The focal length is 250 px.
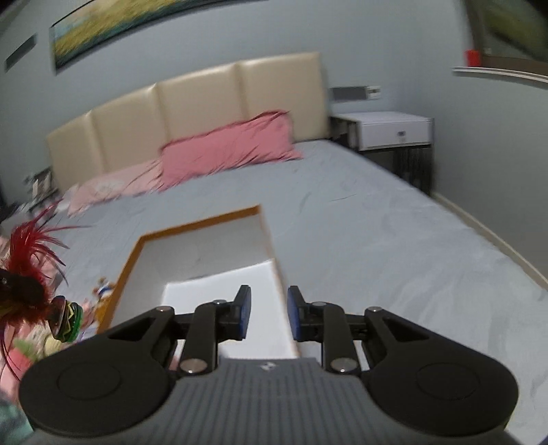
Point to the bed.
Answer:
[377,240]

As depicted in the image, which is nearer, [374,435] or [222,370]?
[374,435]

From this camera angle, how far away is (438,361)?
0.173 ft

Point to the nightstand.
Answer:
(394, 131)

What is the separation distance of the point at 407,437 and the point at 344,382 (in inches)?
0.83

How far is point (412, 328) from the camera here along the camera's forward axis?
75mm

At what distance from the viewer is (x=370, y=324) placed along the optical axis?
0.083 meters

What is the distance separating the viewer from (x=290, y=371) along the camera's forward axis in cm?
5.6

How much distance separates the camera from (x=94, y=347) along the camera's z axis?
0.180 ft

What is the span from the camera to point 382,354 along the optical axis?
6.5 centimetres

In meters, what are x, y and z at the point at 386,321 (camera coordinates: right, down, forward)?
(0.039, 0.031, 0.084)

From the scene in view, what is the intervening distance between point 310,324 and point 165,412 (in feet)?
0.219

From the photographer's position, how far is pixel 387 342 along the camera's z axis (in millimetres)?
67

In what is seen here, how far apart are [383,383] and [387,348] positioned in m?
0.016

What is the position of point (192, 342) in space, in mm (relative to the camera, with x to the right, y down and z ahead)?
(-25, 31, 68)

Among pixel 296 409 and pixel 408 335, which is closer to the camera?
pixel 296 409

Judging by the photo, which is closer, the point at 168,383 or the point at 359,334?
the point at 168,383

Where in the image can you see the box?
[202, 240]

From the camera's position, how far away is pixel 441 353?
5.6cm

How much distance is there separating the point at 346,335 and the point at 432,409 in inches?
1.54
